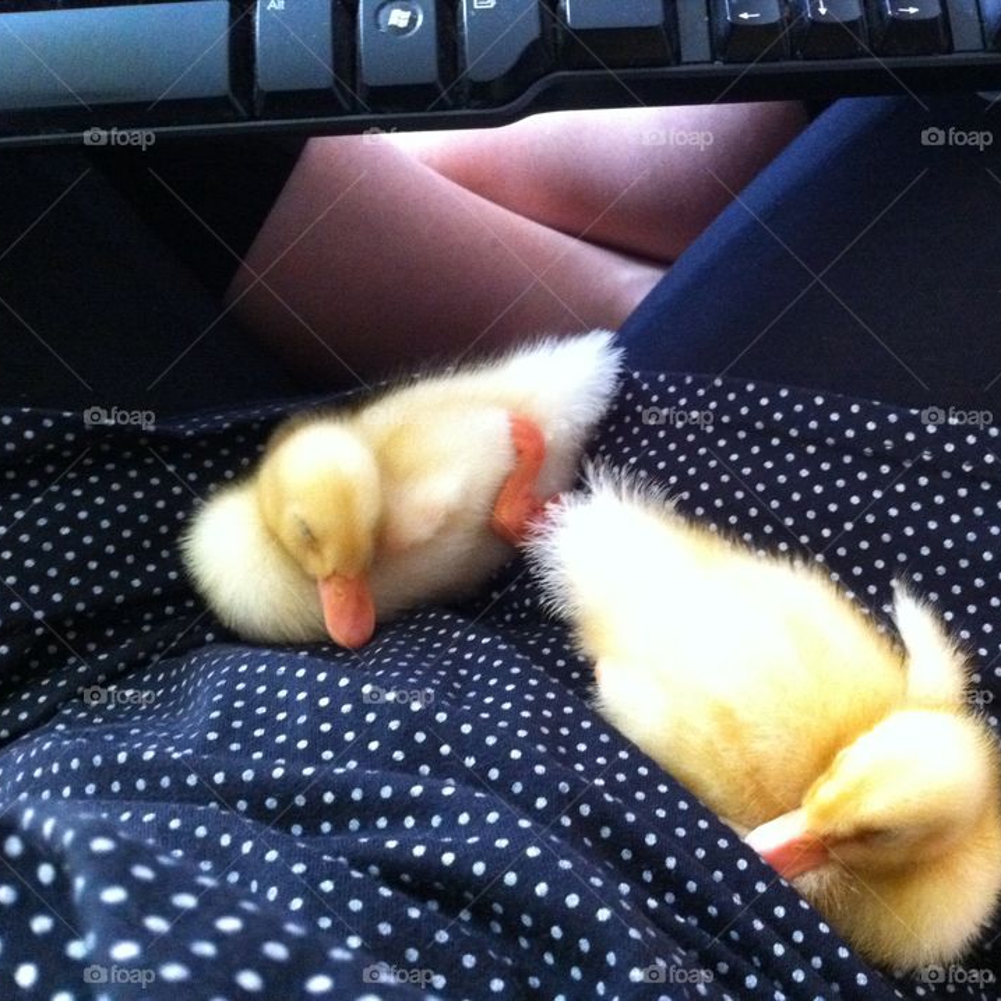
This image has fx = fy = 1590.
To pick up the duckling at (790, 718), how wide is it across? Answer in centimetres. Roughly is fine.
6
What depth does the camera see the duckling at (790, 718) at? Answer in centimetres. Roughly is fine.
32
